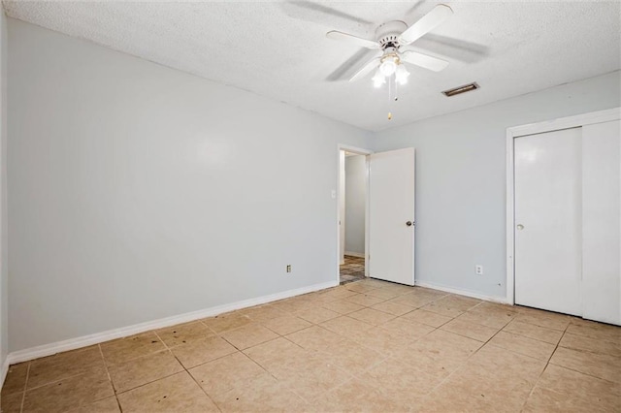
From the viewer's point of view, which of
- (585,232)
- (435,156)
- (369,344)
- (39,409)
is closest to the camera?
(39,409)

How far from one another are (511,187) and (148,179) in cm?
404

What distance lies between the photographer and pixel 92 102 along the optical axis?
7.88 ft

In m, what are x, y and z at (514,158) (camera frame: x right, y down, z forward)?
(2.49, -0.58, 3.47)

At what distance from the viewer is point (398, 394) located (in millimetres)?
1767

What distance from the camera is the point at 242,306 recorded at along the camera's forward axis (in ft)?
10.7

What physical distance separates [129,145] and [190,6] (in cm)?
130

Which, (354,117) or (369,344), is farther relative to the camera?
(354,117)

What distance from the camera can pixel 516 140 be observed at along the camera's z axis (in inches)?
137

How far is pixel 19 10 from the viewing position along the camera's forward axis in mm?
2023

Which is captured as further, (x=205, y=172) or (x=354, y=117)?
(x=354, y=117)

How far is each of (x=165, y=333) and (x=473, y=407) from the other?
2472 millimetres

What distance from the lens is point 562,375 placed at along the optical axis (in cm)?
198

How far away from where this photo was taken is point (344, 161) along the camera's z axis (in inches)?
285

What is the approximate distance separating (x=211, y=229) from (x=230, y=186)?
20.4 inches

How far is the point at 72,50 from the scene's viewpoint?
232 centimetres

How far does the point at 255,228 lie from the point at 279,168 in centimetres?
84

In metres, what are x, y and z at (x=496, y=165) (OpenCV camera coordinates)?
(2.35, -0.52, 3.61)

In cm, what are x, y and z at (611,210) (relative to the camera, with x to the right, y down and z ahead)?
(302, 4, 286)

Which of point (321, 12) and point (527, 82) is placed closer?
point (321, 12)

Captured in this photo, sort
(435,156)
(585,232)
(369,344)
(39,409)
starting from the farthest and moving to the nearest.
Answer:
(435,156), (585,232), (369,344), (39,409)

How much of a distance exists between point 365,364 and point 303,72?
2702 mm

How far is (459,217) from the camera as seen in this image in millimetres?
3945
